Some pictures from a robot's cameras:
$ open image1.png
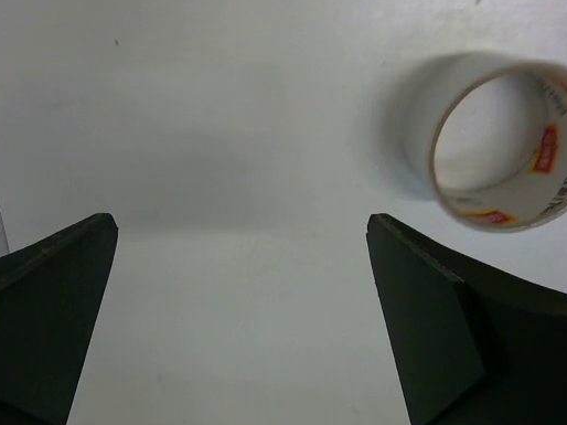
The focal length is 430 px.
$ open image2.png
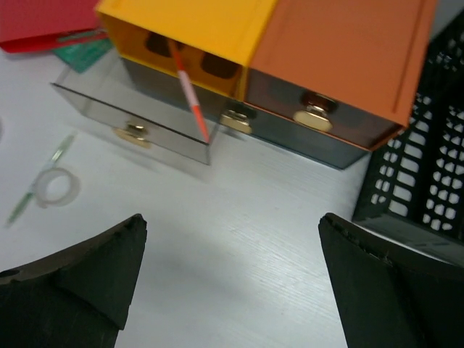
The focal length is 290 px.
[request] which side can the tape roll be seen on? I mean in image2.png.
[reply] left
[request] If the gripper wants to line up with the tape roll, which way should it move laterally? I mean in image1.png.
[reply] right
